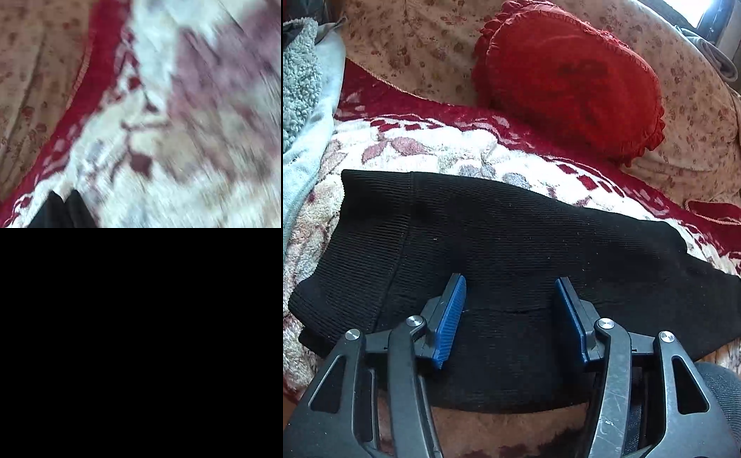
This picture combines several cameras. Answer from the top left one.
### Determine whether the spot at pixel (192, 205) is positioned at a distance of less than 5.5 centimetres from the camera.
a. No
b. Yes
a.

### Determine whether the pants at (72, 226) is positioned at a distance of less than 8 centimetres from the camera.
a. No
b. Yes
a.

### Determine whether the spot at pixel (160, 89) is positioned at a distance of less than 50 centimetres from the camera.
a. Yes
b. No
a.

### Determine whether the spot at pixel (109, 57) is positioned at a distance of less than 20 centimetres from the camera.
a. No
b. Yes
a.

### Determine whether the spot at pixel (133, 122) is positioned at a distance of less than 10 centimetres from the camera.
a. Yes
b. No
b.

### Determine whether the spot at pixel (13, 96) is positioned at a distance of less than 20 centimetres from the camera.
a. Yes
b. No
b.

